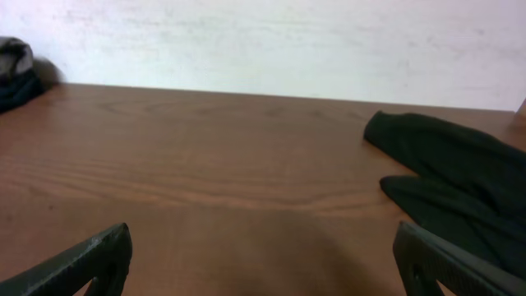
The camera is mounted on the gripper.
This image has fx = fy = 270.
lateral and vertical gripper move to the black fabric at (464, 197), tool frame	right 25.7 centimeters, then down 12.6 centimeters
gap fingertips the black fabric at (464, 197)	35.4 centimeters
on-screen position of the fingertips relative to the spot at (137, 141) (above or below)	below
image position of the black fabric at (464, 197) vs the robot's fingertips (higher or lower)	higher
